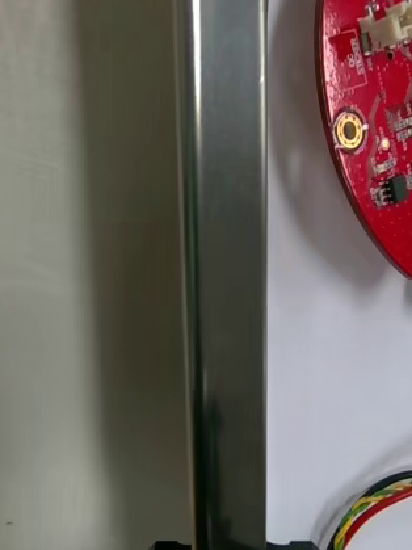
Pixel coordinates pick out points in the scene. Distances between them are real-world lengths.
Distance (the spot at pixel (12,365), the spot at pixel (72,356)):
1.2 centimeters
measured depth of the spot at pixel (315,435):
13.5 centimeters
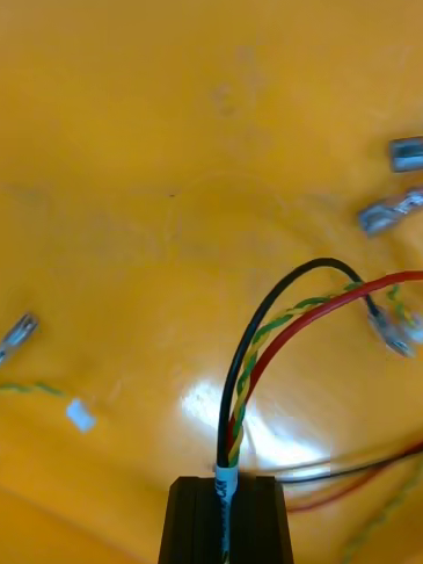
Distance (the spot at pixel (126,356), the spot at pixel (326,482)):
8.6 centimeters
measured depth of the spot at pixel (126,356):
14.0 centimeters
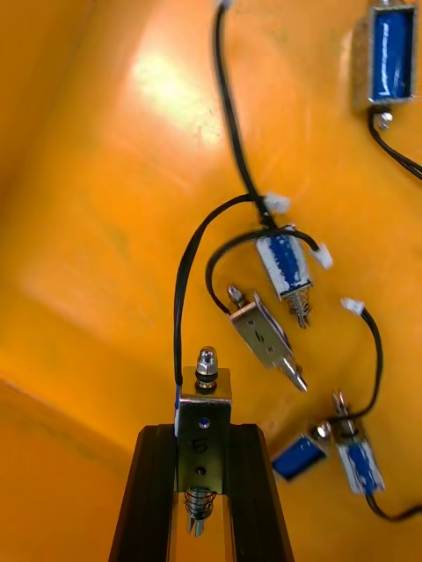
Distance (the spot at pixel (207,99), the spot at pixel (60,372)):
14.5 centimeters
measured depth of the spot at pixel (143,247):
15.3 centimeters
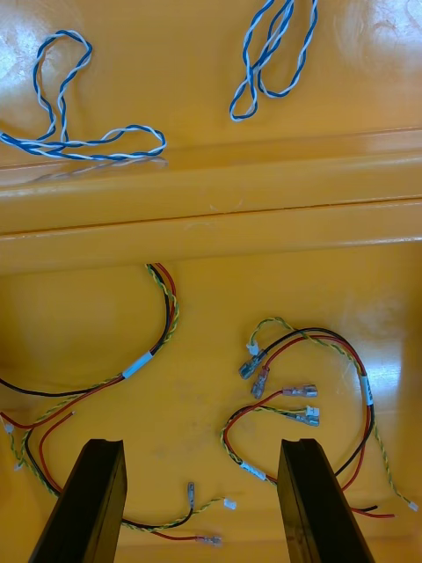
Distance (the spot at pixel (163,257), the spot at pixel (399,322)):
15.7 centimeters
measured depth of the spot at pixel (38,489):
26.1 centimeters
